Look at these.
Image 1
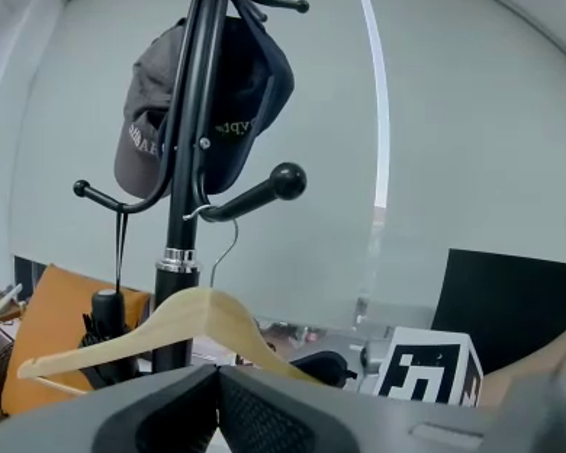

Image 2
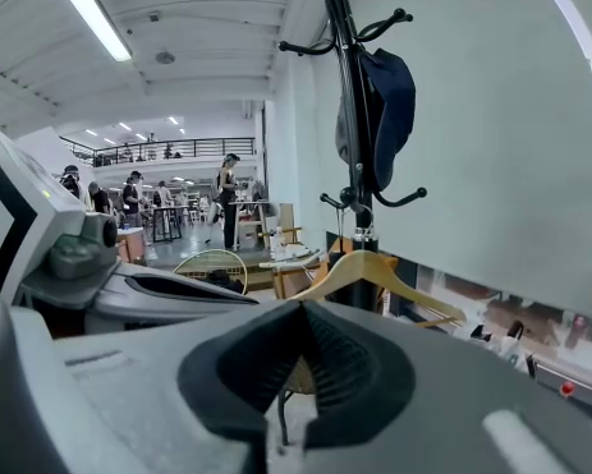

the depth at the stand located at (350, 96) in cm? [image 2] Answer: 27.7 centimetres
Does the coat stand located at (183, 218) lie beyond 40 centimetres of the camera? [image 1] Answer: no
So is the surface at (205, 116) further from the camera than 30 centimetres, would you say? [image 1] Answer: no
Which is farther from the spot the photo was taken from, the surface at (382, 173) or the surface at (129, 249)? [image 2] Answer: the surface at (129, 249)
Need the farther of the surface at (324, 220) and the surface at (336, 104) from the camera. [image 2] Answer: the surface at (324, 220)
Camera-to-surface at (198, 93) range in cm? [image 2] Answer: 220.8 centimetres
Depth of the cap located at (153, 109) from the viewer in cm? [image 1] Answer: 23.3 centimetres
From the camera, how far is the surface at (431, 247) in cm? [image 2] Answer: 66.1 centimetres
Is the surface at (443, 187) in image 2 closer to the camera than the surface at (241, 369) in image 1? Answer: no
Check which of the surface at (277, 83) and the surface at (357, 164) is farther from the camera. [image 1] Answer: the surface at (357, 164)
